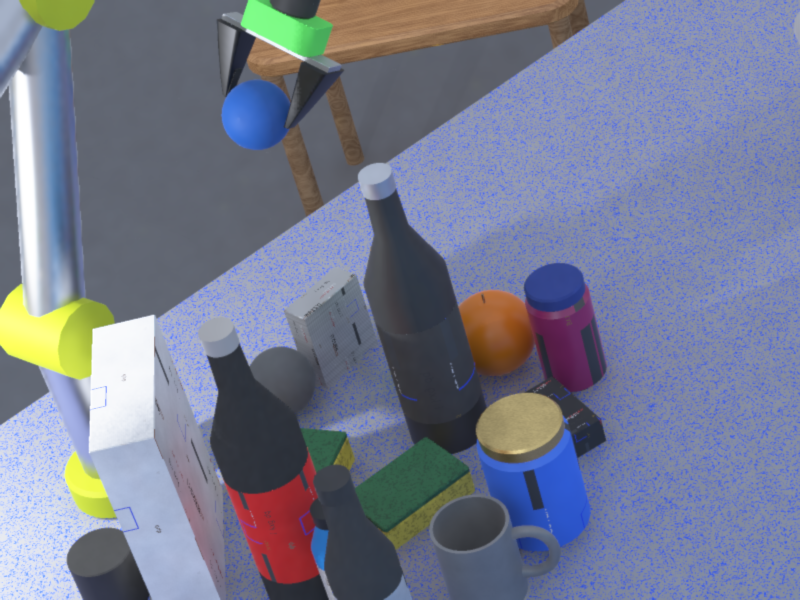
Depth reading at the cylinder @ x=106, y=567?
2.13 m.
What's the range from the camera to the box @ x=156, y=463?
2.02 m.
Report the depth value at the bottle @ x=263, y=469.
2.00 m.
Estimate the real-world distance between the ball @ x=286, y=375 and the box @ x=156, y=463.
0.29 m.
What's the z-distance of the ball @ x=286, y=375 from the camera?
2.28 m.
